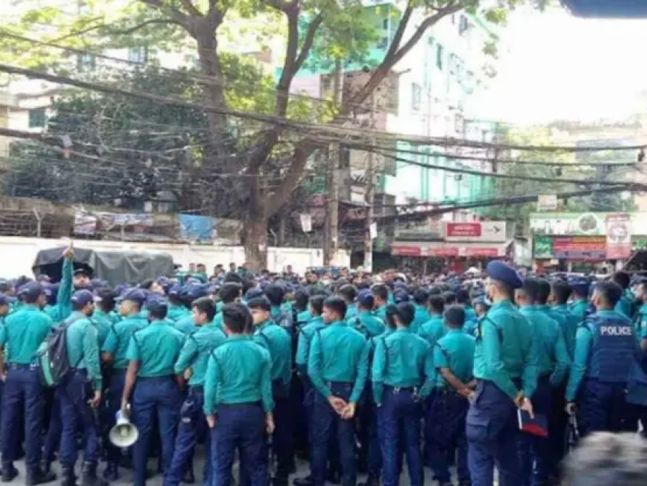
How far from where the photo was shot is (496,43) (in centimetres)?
2064

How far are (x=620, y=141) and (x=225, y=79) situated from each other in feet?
119

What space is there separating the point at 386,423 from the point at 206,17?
1492cm

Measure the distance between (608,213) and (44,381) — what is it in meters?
34.5

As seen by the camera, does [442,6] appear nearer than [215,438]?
No

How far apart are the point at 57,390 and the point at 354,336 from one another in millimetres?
2824

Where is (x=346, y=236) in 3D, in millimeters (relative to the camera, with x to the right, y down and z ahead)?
(909, -263, 31281)

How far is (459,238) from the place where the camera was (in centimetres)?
3540

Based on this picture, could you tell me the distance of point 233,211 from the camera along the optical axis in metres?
28.2

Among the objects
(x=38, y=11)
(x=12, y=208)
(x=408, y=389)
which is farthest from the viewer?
(x=12, y=208)

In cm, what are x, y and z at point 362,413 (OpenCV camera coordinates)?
(39, 167, 764)

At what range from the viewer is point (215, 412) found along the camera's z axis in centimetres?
609

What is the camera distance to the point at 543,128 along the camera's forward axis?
1941 inches

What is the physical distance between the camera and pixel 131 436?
266 inches

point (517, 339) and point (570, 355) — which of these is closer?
point (517, 339)

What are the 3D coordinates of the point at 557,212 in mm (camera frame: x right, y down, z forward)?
(12656, -1655, 42088)

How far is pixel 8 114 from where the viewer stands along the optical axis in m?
36.0

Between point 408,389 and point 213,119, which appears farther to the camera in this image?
point 213,119

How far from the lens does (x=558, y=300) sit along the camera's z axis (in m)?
8.28

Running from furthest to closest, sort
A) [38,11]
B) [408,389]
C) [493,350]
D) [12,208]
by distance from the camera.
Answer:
1. [12,208]
2. [38,11]
3. [408,389]
4. [493,350]

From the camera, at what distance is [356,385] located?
6.91m

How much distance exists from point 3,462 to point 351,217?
77.4 ft

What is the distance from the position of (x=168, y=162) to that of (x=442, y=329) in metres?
18.3
